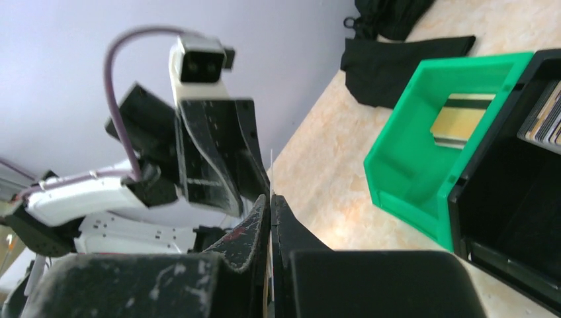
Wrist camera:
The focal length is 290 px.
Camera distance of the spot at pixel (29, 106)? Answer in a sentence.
The spot at pixel (29, 106) is at a depth of 652 millimeters.
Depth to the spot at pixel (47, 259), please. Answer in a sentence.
The spot at pixel (47, 259) is at a depth of 526 millimeters.
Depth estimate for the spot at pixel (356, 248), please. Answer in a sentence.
The spot at pixel (356, 248) sits 404 millimeters from the camera.
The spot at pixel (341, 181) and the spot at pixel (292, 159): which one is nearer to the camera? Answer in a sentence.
Of the spot at pixel (341, 181) and the spot at pixel (292, 159), the shallower in depth is the spot at pixel (341, 181).
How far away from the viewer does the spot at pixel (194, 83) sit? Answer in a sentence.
Relative to the camera, the spot at pixel (194, 83) sits at a depth of 285 millimeters.
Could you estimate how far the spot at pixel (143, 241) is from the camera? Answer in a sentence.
From where the picture was taken, the spot at pixel (143, 241) is about 503 millimeters away.
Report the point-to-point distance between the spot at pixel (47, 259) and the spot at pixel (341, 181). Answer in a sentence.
Measured point to point, the spot at pixel (47, 259) and the spot at pixel (341, 181) are 560 millimeters apart.
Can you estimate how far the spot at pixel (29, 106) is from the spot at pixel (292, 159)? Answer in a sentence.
The Euclidean distance from the spot at pixel (292, 159) to the spot at pixel (29, 106) measures 622 millimeters.
